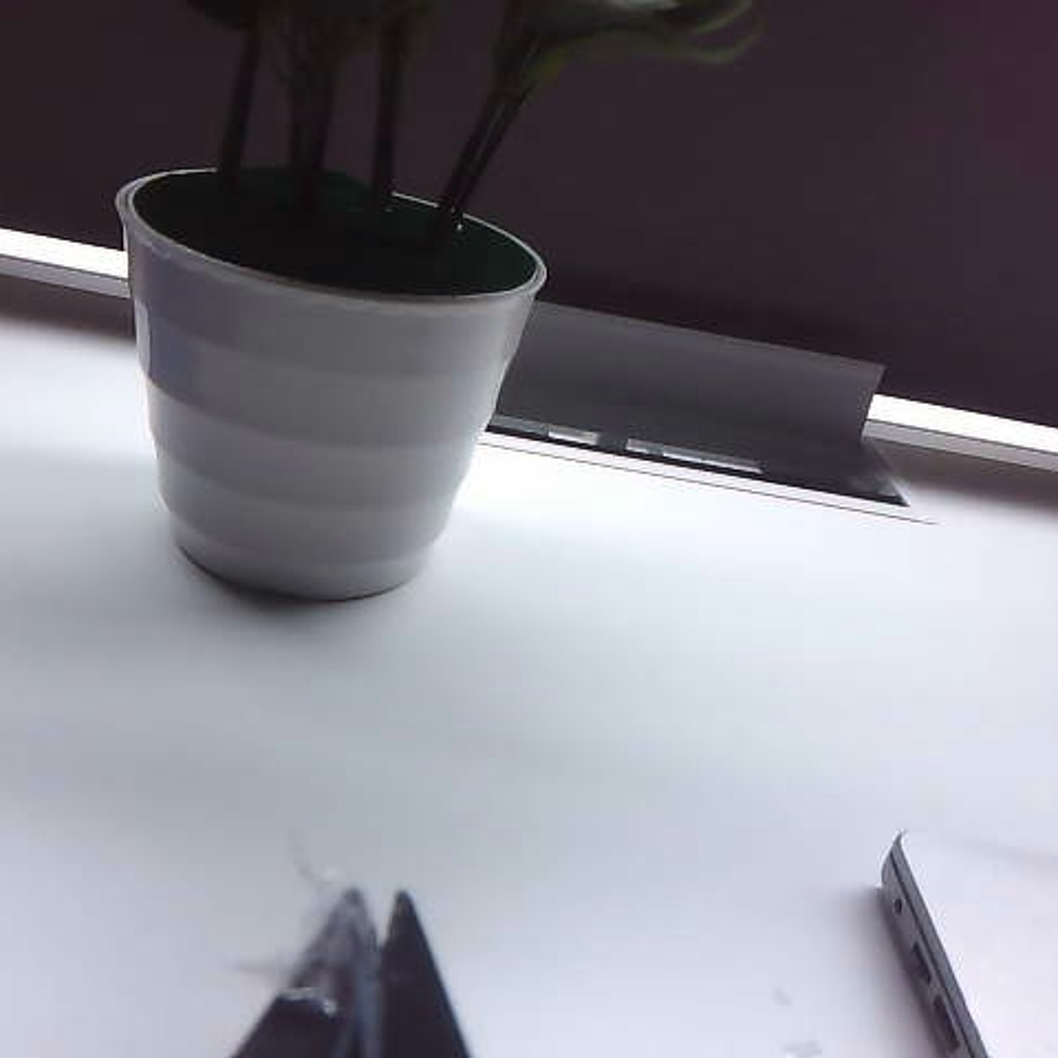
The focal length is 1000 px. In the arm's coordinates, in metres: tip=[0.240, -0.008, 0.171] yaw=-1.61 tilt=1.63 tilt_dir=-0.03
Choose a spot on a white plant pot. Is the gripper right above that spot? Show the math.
White plant pot: at (316, 413)
Spot straight below the gripper: below the image
Offset right in the image: about -0.041 m
Offset up in the image: about 0.256 m
Image right, in the arm's axes = (cos(yaw), sin(yaw)) = (cos(-1.61), sin(-1.61)) = (-0.039, -0.999)
Image up, in the arm's axes = (-sin(yaw), cos(yaw)) = (0.999, -0.039)
Move = offset right * image right + offset up * image up = -0.041 * (-0.039, -0.999) + 0.256 * (0.999, -0.039) = (0.257, 0.031) m
New position = tip + move = (0.240, -0.008) + (0.257, 0.031) = (0.497, 0.023) m
Distance to move = sqrt(0.257^2 + 0.031^2) = 0.259 m
Lined up (within 0.02 m)? 0.259 >= 0.02, so no
